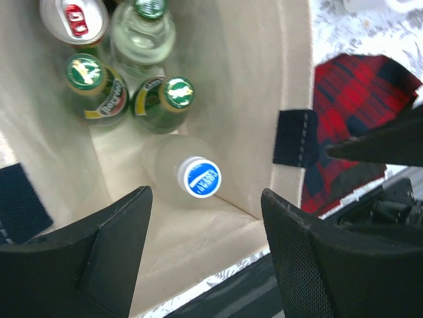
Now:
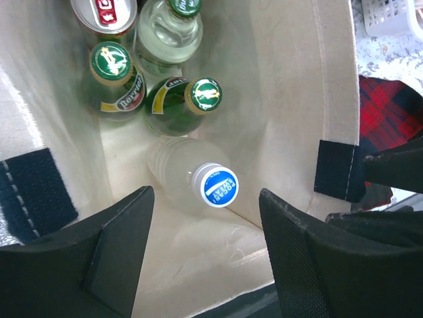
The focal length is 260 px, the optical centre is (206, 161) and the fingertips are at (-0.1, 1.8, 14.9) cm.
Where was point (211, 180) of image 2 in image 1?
[193, 173]
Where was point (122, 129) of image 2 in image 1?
[113, 133]
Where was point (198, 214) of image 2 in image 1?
[189, 206]
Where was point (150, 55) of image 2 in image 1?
[128, 60]
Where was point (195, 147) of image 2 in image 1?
[179, 143]
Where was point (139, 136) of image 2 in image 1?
[131, 138]
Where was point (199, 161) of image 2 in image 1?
[183, 156]
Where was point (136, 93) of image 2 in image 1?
[117, 97]
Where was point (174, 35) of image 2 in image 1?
[147, 38]
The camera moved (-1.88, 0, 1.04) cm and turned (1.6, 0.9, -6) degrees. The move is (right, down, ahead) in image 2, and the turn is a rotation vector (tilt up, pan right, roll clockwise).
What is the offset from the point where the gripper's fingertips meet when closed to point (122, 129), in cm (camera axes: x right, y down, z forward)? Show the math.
Match in image 1: (113, 133)
Lens distortion: small, but the parallax is too slight for a reliable depth
Depth ≈ 35.3 cm
Right of the camera = (x - centre x) * depth / focal length = (122 - 206) * 35.3 / 260 = -11.4 cm
Down from the camera = (y - centre y) * depth / focal length = (129 - 161) * 35.3 / 260 = -4.3 cm
From the fingertips = (right, down, depth) - fingertips = (-11.4, -4.3, 35.3) - (-0.1, 1.8, 14.9) = (-11.3, -6.1, 20.4) cm
Is that point where the fingertips would close? no
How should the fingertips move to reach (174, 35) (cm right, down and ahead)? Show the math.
Match in image 1: (147, 38)
Lens distortion: small
Without the rotation = (147, 38) rotated by (-1.6, -0.9, 6) degrees = (156, 41)
Disparity in x = 156 - 174 = -18 px
Pixels from centre = 156 - 206 = -50 px
Depth = (focal length * move right - pixels from centre * move ahead) / disparity = (260 * (-1.88) - (-50) * 1.04) / (-18) = (-488.8 - (-52)) / (-18) = -436.8 / (-18) = 24.3 cm
Right of the camera = (x - centre x) * depth / focal length = (174 - 206) * 24.3 / 260 = -3.0 cm
Down from the camera = (y - centre y) * depth / focal length = (35 - 161) * 24.3 / 260 = -11.8 cm
From the fingertips = (right, down, depth) - fingertips = (-3.0, -11.8, 24.3) - (-0.1, 1.8, 14.9) = (-2.9, -13.6, 9.4) cm
Is that point where the fingertips would close? no
